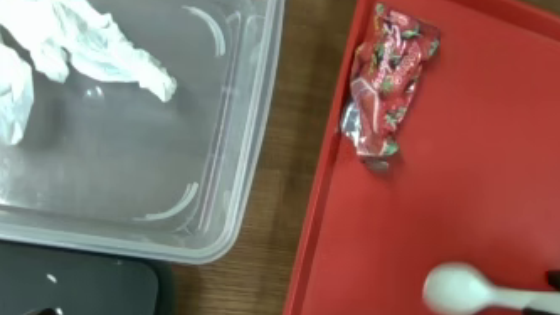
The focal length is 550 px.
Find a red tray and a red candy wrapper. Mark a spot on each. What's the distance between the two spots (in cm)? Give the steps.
Red tray: at (537, 137), depth ≈ 44.3 cm
Red candy wrapper: at (402, 41), depth ≈ 40.3 cm
Offset in the image plane ≈ 13.4 cm
Depth offset = 44.3 - 40.3 = 4.0 cm
Straight-line distance = √(offset in the image plane² + depth offset²) = √(13.4² + 4.0²) = 14.0 cm
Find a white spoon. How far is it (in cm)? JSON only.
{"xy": [461, 293], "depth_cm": 38.7}
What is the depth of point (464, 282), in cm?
38.9
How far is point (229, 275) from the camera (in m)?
0.36
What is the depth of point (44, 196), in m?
0.33
